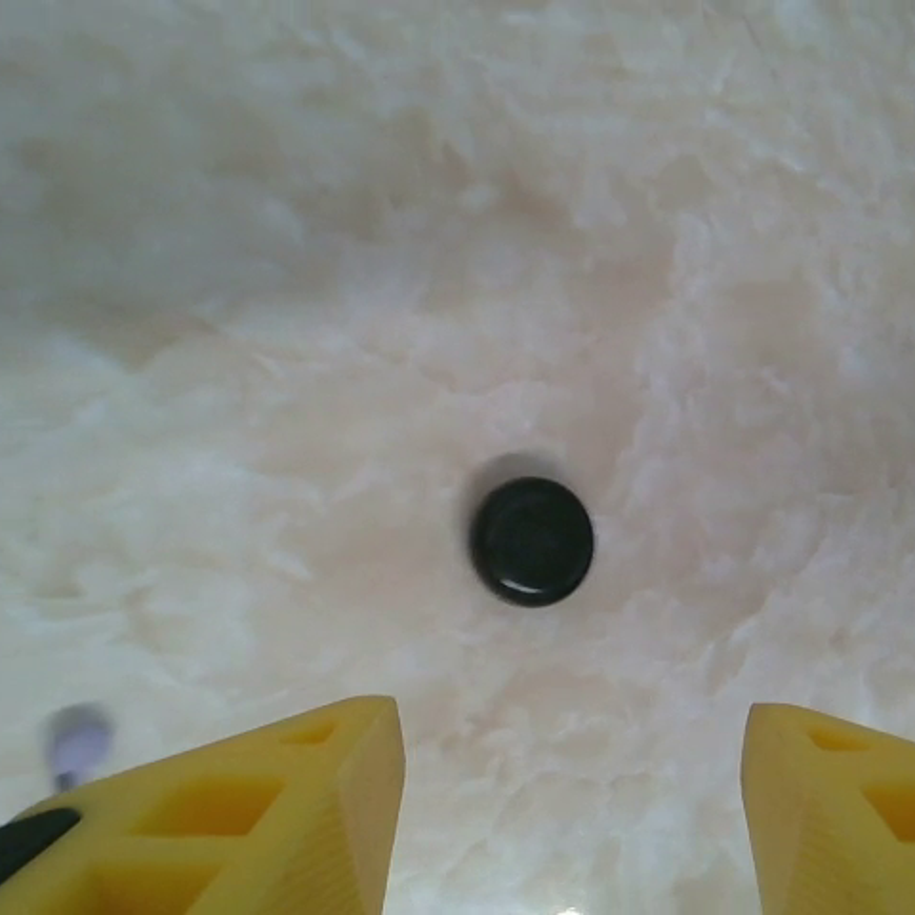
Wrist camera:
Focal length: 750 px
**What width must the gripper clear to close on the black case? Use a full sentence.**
The black case is roughly 1.9 in across.

